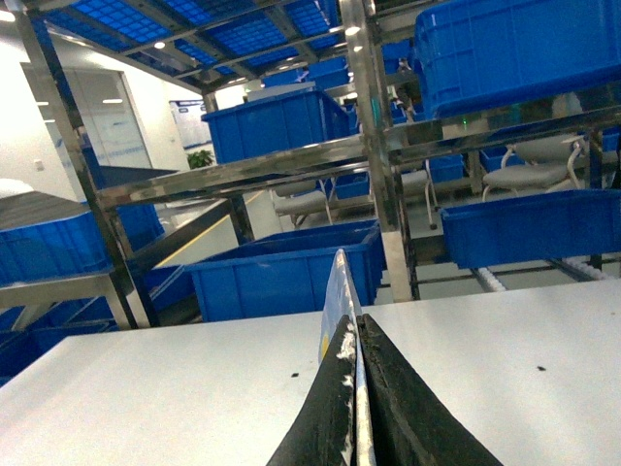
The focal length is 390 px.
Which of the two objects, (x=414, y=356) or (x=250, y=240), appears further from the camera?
(x=250, y=240)

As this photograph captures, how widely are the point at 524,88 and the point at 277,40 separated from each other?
75.4cm

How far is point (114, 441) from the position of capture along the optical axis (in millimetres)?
607

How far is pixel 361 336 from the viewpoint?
9.1 centimetres

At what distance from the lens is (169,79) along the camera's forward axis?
1.23 meters

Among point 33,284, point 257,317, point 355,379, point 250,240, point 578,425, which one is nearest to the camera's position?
point 355,379

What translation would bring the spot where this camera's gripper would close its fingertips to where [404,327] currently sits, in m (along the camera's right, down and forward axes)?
(0.147, 0.142, 0.634)

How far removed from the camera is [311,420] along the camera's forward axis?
0.07 meters

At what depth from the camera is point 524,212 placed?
1133mm

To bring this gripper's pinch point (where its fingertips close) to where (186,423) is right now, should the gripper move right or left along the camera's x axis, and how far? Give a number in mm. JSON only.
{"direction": "left", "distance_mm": 220}

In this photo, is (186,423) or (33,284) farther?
(33,284)

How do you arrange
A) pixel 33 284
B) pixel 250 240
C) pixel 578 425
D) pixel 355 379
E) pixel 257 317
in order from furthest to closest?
pixel 250 240, pixel 33 284, pixel 257 317, pixel 578 425, pixel 355 379

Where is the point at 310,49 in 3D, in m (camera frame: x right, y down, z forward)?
(-0.033, -0.618, 1.255)

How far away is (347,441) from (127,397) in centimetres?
78.9

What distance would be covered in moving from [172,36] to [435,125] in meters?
0.74

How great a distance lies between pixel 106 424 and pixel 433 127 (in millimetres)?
759

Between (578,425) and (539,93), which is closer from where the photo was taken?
(578,425)

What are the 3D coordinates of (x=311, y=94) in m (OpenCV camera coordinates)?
(-0.024, -0.379, 1.013)

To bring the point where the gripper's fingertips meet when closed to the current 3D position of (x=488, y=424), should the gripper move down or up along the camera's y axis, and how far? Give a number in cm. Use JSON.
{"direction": "down", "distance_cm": 20.8}

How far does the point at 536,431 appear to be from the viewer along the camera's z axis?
1.510 ft

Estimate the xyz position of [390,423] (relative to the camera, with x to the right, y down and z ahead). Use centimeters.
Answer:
(1.3, 3.4, 7.1)

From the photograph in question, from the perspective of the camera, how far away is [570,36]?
62.6 cm

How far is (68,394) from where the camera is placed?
0.76m

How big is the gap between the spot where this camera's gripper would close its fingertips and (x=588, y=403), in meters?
0.53

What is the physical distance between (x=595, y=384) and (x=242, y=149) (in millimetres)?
937

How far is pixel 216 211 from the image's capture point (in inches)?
59.95

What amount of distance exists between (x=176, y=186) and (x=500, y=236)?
912 mm
